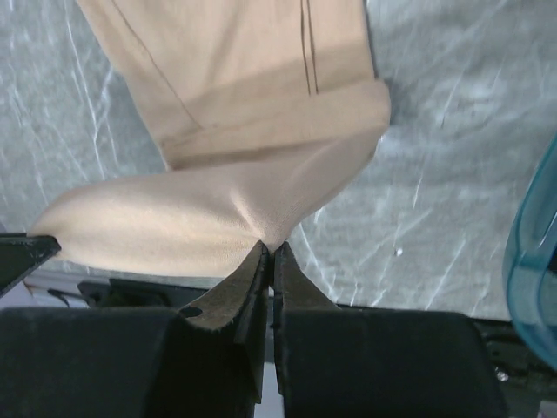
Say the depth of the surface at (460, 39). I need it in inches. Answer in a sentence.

I'd estimate 8.8 inches.

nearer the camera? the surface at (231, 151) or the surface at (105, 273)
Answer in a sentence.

The surface at (231, 151) is the nearer one.

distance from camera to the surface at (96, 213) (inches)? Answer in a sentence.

It's 9.3 inches away.

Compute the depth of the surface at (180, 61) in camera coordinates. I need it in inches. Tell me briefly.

Depth: 11.9 inches.

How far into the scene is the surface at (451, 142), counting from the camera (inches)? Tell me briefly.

10.1 inches from the camera.

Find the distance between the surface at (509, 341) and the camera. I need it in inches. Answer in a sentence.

The camera is 12.3 inches from the surface at (509, 341).

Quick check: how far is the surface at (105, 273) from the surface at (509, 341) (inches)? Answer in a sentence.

I get 21.5 inches.

